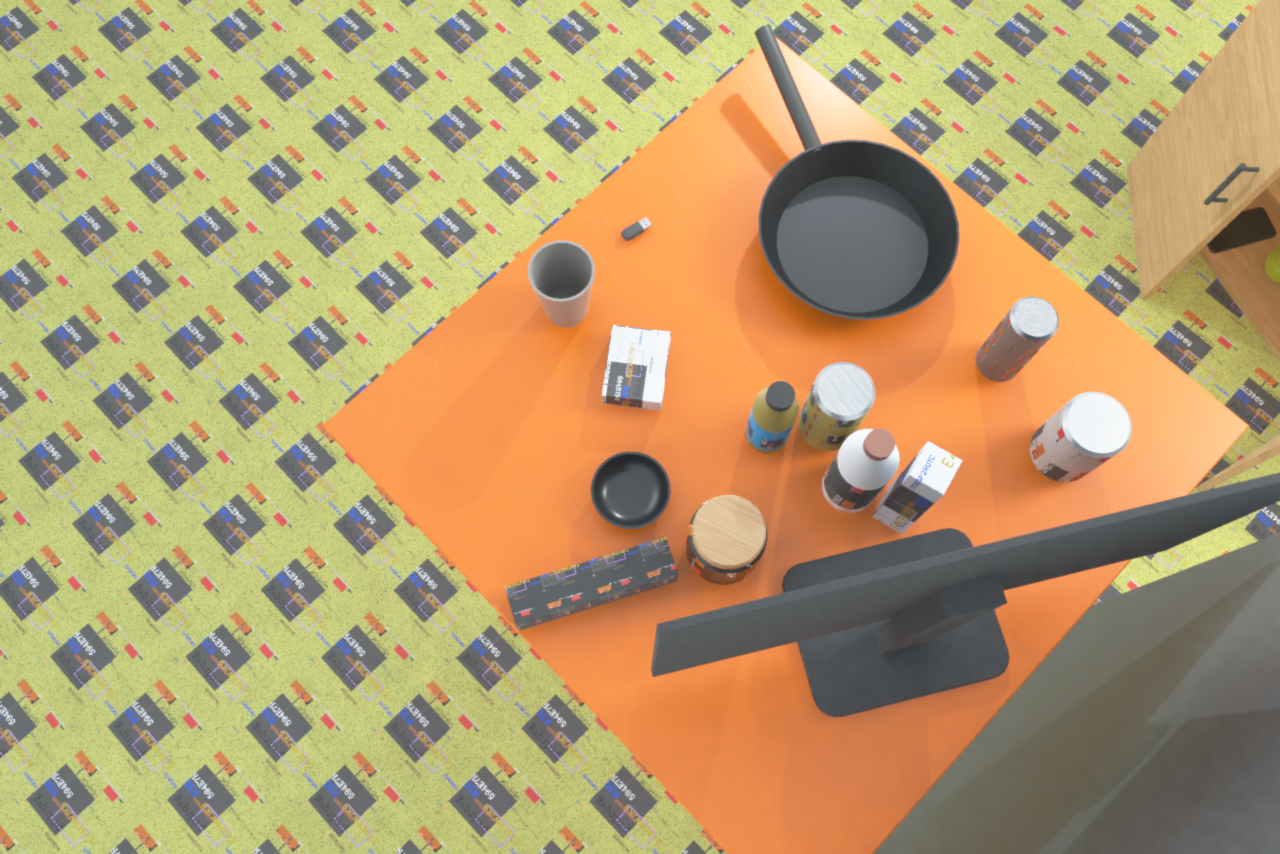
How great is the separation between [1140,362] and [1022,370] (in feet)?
0.47

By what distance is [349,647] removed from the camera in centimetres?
202.1

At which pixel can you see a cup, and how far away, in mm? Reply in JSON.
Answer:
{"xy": [562, 280], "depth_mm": 1315}

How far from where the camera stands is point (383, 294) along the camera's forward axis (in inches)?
88.08

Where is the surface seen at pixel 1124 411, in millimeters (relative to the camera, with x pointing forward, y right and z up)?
(1174, 517, 17)

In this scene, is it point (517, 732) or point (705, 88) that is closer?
point (517, 732)

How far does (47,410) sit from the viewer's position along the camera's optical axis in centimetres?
215.9

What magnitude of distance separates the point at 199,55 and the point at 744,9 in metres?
1.20

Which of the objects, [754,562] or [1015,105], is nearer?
[754,562]

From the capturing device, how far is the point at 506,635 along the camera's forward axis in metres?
2.03

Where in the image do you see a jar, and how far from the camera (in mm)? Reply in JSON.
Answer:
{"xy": [726, 539], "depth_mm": 1146}

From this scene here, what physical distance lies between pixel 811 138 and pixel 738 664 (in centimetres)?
63.8

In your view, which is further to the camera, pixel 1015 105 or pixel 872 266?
pixel 1015 105

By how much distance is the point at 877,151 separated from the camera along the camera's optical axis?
1.35 m

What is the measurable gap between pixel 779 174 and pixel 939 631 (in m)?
0.58

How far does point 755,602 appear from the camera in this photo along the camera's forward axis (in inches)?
31.21

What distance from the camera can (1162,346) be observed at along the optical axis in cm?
220.8

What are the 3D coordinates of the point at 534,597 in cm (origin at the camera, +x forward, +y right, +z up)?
(118.0, -11.3, -18.3)

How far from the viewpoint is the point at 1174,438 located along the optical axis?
1.28 meters
